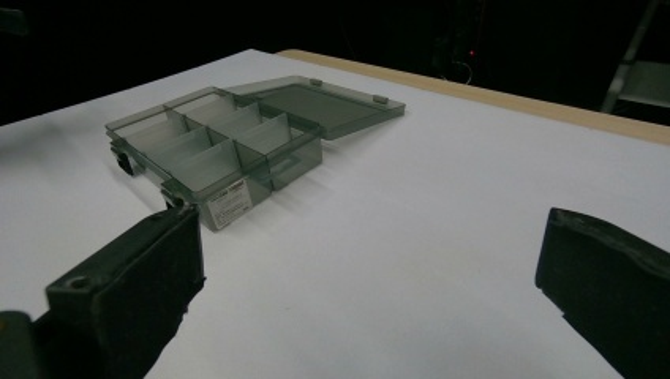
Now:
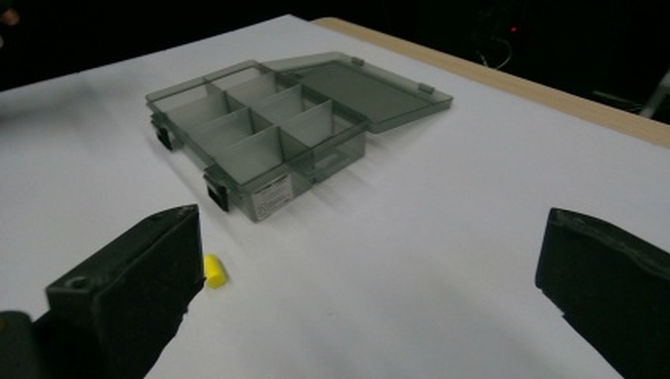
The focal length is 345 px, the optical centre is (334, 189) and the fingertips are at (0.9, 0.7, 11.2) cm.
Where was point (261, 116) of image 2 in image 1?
[218, 132]
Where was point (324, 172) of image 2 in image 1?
[281, 178]
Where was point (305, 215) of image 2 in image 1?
[265, 221]
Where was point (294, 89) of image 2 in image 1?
[251, 107]
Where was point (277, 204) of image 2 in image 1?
[235, 212]
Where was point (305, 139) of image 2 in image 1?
[260, 148]
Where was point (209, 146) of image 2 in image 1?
[166, 163]
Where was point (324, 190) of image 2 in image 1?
[283, 196]
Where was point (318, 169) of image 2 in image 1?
[272, 173]
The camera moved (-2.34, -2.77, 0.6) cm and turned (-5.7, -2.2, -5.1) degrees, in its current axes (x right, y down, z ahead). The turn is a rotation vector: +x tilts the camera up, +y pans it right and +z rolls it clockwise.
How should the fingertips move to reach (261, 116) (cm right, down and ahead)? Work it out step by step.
In image 1: (218, 132)
Lens distortion: small
Without the rotation = (218, 132) rotated by (5.7, 2.2, 5.1) degrees = (237, 87)
Shift in y = 87 - 116 = -29 px
Pixels from centre = 87 - 189 = -102 px
Depth = (focal length * move down - pixels from centre * move ahead) / shift = (345 * (-2.77) - (-102) * 0.6) / (-29) = (-955.65 - (-61.2)) / (-29) = -894.45 / (-29) = 30.8 cm
Right of the camera = (x - centre x) * depth / focal length = (261 - 334) * 30.8 / 345 = -6.5 cm
Down from the camera = (y - centre y) * depth / focal length = (116 - 189) * 30.8 / 345 = -6.5 cm
From the fingertips = (right, down, depth) - fingertips = (-6.5, -6.5, 30.8) - (0.9, 0.7, 11.2) = (-7.4, -7.2, 19.6) cm
Between the fingers? no
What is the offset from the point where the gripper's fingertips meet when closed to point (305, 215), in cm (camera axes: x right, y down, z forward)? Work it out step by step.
In image 1: (265, 221)
Lens distortion: small
Without the rotation = (265, 221) rotated by (5.7, 2.2, 5.1) degrees = (278, 181)
Shift in y = 181 - 215 = -34 px
Pixels from centre = 181 - 189 = -8 px
Depth = (focal length * move down - pixels from centre * move ahead) / shift = (345 * (-2.77) - (-8) * 0.6) / (-34) = (-955.65 - (-4.8)) / (-34) = -950.85 / (-34) = 28.0 cm
Right of the camera = (x - centre x) * depth / focal length = (305 - 334) * 28.0 / 345 = -2.4 cm
Down from the camera = (y - centre y) * depth / focal length = (215 - 189) * 28.0 / 345 = 2.1 cm
From the fingertips = (right, down, depth) - fingertips = (-2.4, 2.1, 28.0) - (0.9, 0.7, 11.2) = (-3.3, 1.4, 16.8) cm
Between the fingers? no
